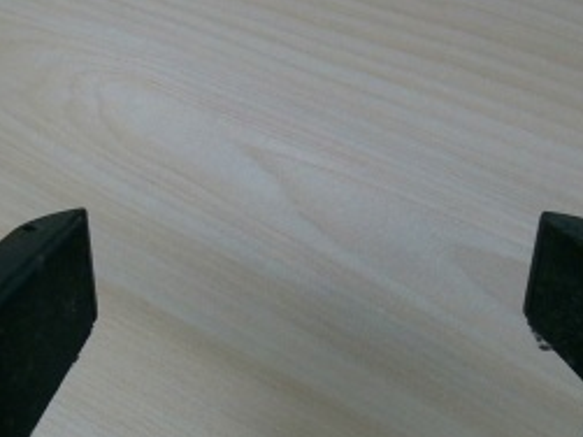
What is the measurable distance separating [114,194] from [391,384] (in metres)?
0.123

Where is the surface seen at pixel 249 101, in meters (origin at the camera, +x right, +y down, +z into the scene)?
(-0.017, -0.048, 0.205)

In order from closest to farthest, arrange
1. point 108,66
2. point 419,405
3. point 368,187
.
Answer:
point 419,405, point 368,187, point 108,66

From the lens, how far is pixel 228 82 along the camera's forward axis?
208mm

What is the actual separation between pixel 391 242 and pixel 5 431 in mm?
142

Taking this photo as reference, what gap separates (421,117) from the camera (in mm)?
201

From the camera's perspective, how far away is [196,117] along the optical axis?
0.203 metres

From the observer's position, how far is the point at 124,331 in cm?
17.7

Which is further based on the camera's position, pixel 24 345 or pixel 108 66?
pixel 108 66

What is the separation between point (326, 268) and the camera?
7.19 inches

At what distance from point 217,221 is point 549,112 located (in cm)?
13.6

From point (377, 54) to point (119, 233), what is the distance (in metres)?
0.127

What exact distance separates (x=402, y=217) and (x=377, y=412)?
6.8 centimetres

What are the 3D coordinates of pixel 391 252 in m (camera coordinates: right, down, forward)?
(0.036, 0.012, 0.184)

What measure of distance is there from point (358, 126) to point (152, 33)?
10.1cm

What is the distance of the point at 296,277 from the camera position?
0.597 ft

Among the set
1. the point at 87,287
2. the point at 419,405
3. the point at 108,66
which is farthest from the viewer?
the point at 108,66

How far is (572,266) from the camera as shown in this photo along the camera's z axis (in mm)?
88

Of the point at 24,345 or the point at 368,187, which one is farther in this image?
the point at 368,187

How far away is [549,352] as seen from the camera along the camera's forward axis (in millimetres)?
172

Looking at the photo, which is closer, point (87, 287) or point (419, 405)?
point (87, 287)

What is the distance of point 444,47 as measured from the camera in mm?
211

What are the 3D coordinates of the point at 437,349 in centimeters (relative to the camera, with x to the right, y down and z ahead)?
(4.9, 4.4, 17.3)
